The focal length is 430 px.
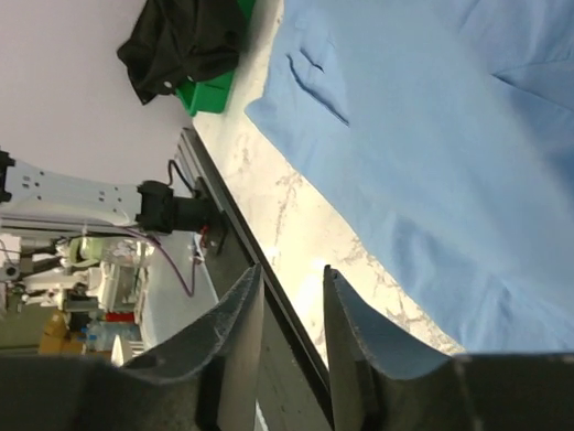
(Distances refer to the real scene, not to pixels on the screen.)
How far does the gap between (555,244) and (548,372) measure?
26.5 cm

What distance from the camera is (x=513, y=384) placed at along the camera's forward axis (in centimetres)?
3.2

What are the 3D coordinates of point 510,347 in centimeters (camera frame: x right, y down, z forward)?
(14.5, 8.5, 27.2)

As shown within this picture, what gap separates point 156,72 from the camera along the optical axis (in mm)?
844

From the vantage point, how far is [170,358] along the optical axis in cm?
7.6

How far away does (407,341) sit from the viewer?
8.6cm

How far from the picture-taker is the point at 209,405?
0.061 meters

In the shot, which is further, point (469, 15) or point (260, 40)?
point (260, 40)

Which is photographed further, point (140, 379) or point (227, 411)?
point (227, 411)

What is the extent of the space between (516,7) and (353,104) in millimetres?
177

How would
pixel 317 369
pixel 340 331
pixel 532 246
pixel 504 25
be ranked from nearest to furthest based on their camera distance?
1. pixel 340 331
2. pixel 532 246
3. pixel 504 25
4. pixel 317 369

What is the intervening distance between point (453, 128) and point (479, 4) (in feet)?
0.317

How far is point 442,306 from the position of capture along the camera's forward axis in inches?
12.37

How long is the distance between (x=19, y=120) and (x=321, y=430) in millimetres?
838

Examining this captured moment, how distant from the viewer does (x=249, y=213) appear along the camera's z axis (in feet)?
2.177

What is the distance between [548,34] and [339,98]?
231 mm

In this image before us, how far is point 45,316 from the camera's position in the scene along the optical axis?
5.542 m

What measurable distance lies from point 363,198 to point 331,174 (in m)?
0.071

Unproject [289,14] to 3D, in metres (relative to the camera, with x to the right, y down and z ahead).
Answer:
(0.003, -0.279, 0.600)

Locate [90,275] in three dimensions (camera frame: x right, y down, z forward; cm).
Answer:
(-74.2, 22.6, 164.0)

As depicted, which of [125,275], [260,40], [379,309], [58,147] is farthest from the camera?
[125,275]

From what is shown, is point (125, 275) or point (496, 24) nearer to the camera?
point (496, 24)

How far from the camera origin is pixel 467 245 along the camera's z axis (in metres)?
0.303
